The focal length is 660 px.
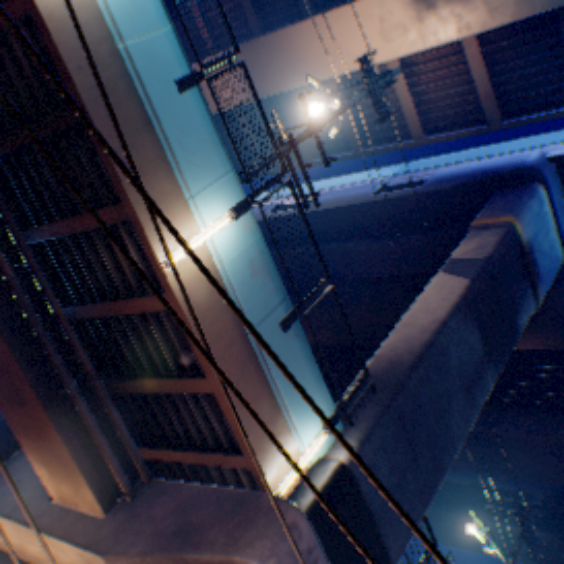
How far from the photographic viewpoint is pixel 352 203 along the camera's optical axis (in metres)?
26.5

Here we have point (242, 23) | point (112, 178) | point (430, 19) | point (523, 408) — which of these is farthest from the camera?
point (523, 408)

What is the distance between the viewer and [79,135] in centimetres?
1086

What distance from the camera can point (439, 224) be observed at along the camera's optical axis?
24753 millimetres

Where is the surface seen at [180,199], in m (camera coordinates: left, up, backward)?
(1.80, 1.46, -11.35)

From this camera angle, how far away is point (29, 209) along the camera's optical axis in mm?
12405

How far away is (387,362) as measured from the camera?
639 inches

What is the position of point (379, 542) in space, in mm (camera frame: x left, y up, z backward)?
(-1913, -5270, -13966)

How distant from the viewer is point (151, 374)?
13.1 meters

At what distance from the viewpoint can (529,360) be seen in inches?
1113

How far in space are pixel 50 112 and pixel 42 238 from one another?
2545mm

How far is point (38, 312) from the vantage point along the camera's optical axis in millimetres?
12841

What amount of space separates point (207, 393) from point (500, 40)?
15.3m

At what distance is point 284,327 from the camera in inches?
519

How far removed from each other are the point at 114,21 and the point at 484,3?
12.8m

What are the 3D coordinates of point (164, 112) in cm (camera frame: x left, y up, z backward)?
(206, 294, -1113)

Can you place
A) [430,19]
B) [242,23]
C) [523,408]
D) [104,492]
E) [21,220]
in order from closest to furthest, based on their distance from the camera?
[21,220] → [104,492] → [430,19] → [242,23] → [523,408]

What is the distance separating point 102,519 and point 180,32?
20735 millimetres

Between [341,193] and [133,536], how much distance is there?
61.2ft

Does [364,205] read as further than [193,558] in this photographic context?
Yes

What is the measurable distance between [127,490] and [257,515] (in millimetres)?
3326

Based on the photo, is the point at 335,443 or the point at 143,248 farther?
the point at 335,443

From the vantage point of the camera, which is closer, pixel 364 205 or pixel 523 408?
pixel 364 205
